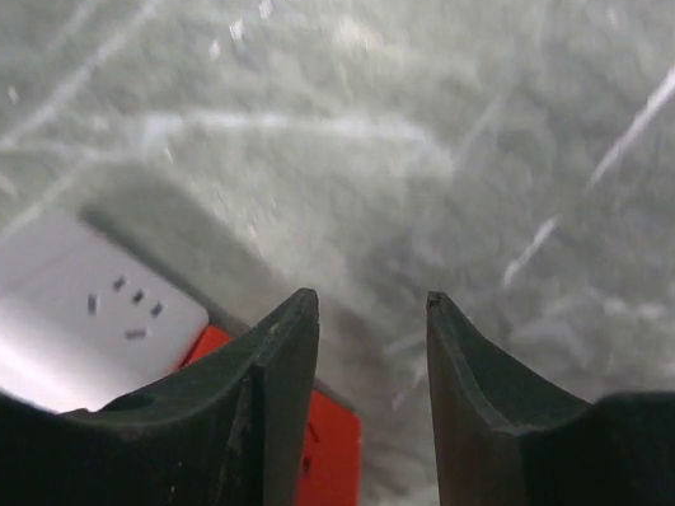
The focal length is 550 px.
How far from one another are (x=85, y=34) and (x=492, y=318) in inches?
5.94

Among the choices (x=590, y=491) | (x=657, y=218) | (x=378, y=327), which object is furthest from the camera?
(x=378, y=327)

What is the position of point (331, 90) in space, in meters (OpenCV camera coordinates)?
(-0.002, -0.047, 0.161)

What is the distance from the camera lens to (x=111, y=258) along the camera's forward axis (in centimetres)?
16.8

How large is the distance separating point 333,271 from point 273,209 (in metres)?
0.027

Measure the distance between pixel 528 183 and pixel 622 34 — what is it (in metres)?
0.048

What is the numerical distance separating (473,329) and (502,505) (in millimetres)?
56

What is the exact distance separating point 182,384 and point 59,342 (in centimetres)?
6.5

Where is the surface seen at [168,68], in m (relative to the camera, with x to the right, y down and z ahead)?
(-0.050, -0.055, 0.168)

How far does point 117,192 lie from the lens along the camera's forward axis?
0.182m

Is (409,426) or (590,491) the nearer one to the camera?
(590,491)

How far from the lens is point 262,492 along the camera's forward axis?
0.090 m

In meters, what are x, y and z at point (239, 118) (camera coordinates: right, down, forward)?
(-0.029, -0.040, 0.168)

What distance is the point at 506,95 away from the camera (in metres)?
0.152

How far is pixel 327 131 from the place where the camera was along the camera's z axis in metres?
0.164

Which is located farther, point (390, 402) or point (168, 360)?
point (390, 402)

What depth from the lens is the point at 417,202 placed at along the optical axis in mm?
165

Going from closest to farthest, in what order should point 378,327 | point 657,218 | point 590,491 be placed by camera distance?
point 590,491
point 657,218
point 378,327

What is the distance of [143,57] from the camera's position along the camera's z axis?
16.8 centimetres

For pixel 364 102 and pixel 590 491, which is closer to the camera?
pixel 590 491

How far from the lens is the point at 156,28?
6.51 inches

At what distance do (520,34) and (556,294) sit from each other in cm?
7.7

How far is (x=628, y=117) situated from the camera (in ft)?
0.483
